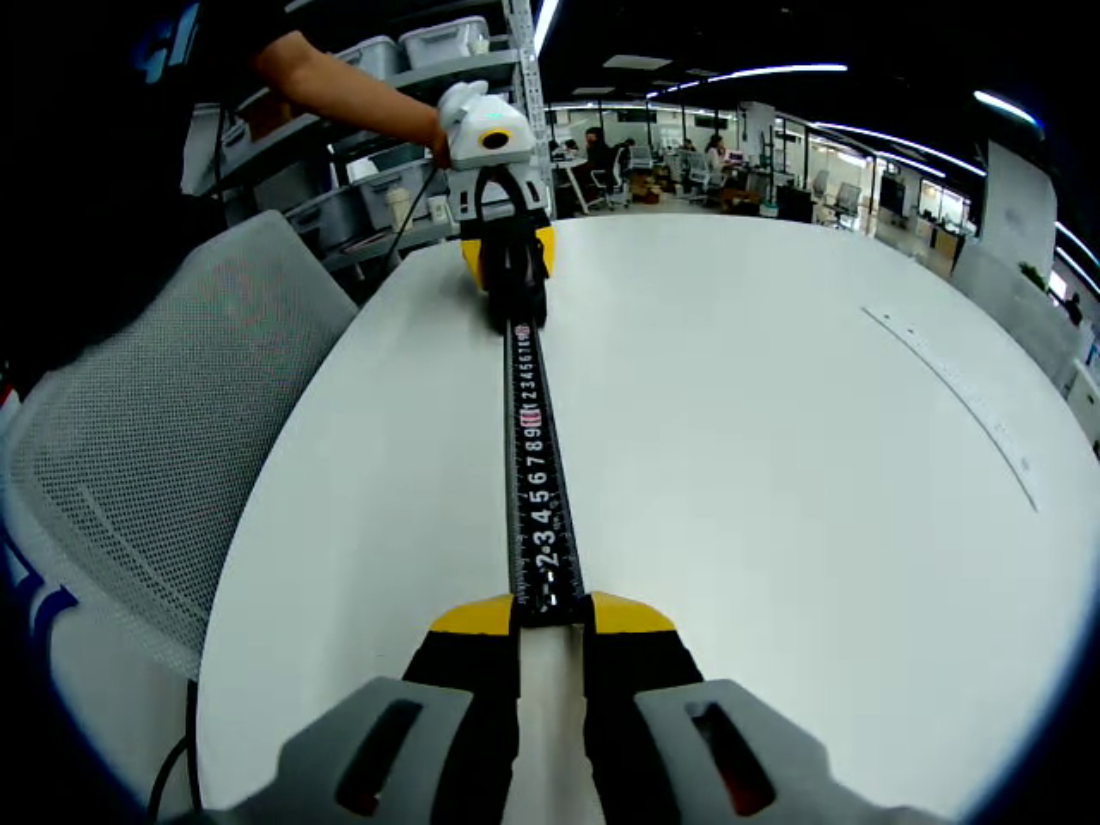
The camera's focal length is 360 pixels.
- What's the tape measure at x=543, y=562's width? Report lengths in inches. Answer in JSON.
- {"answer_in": 1.0}
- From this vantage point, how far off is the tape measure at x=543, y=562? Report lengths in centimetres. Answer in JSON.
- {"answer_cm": 13.1}
